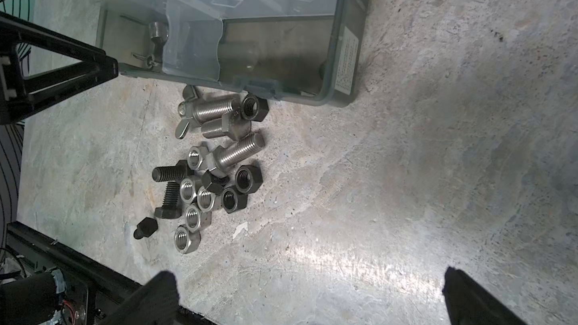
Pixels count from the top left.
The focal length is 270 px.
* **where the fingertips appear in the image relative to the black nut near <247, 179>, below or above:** Below
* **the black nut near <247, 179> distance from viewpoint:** 23.5 centimeters
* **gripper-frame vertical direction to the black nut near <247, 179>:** Down
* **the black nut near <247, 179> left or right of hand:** Left
